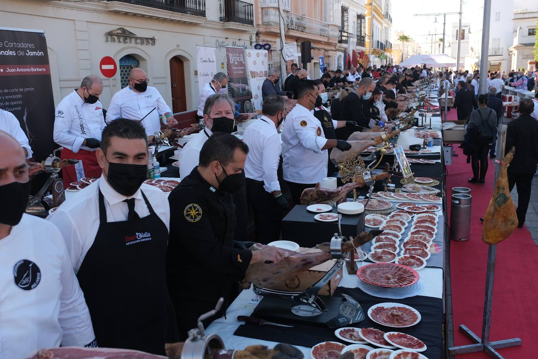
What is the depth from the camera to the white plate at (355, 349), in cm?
210.4
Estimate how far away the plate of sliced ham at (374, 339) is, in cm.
219.1
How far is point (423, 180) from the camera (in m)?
5.33
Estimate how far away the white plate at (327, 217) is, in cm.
334.7
